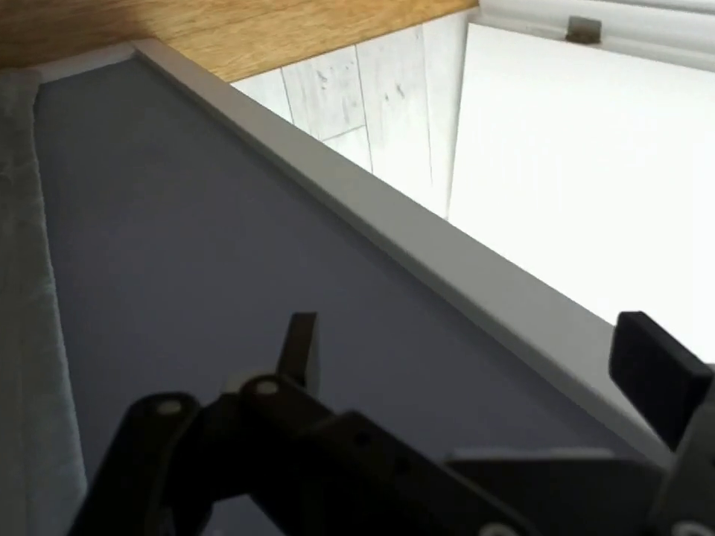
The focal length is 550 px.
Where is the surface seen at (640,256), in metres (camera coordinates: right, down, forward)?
(0.753, -0.031, 1.448)

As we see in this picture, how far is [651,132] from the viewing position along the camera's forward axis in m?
1.249

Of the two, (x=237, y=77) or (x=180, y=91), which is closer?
(x=180, y=91)

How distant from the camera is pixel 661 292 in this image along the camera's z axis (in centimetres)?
144.3

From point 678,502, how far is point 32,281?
44.1cm

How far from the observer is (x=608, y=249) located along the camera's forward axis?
154.3 cm

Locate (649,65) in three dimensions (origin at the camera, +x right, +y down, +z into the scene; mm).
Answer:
(627, -434, 1169)

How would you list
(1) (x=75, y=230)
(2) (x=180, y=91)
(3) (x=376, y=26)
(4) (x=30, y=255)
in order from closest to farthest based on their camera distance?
1. (4) (x=30, y=255)
2. (1) (x=75, y=230)
3. (2) (x=180, y=91)
4. (3) (x=376, y=26)

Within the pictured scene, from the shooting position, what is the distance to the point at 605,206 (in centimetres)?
147.6

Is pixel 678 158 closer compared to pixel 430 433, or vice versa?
pixel 430 433

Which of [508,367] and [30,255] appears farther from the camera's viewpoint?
[30,255]

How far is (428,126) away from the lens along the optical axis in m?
1.837

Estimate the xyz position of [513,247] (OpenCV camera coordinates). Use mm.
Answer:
(550, -72, 1922)

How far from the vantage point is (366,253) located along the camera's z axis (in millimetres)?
417

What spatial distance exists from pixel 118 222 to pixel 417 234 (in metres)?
0.285

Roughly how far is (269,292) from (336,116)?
1332 millimetres

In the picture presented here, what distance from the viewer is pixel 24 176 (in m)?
0.590

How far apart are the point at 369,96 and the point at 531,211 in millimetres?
628

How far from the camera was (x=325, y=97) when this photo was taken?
1588 mm

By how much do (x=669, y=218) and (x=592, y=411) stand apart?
4.081 ft

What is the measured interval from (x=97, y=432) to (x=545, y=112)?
1.471m

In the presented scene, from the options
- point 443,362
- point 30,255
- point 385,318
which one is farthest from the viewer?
point 30,255

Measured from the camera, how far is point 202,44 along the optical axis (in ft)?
4.355
